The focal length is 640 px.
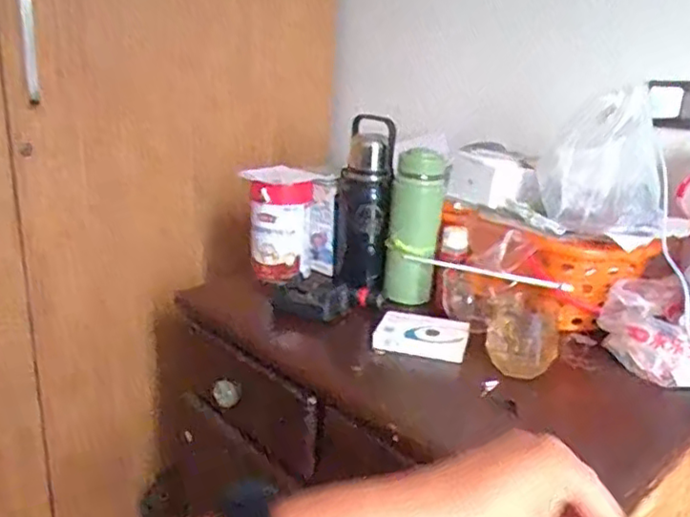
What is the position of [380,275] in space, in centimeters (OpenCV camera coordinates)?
(5.8, 2.7, 104.0)

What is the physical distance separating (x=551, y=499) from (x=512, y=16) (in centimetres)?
118.5

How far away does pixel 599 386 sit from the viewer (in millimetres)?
842

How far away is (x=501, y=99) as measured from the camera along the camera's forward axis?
4.520 ft

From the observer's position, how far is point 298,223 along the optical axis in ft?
3.463

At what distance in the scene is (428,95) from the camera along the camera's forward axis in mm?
1365

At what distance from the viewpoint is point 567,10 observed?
128.7 centimetres

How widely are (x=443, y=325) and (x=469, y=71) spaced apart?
27.42 inches

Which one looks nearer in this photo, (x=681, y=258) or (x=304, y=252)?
(x=681, y=258)

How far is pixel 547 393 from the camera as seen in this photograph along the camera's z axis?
84.7 centimetres

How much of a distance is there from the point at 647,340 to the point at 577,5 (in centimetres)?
77.9

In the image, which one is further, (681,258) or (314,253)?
(314,253)

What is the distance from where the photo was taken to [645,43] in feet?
4.416

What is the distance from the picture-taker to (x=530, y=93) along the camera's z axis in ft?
4.579

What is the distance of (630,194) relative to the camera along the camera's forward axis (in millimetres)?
861

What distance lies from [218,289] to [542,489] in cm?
85.4

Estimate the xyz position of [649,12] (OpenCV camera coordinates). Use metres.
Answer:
(0.628, -0.507, 1.310)

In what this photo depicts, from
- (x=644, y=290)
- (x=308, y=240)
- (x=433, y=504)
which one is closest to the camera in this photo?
(x=433, y=504)

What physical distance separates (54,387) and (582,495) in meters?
1.401

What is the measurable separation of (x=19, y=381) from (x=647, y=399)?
1.213 metres

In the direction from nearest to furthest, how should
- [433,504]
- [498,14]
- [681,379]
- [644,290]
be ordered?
[433,504] < [681,379] < [644,290] < [498,14]

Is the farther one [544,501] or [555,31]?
[555,31]

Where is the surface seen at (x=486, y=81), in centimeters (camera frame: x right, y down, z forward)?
(30.0, -37.6, 135.8)
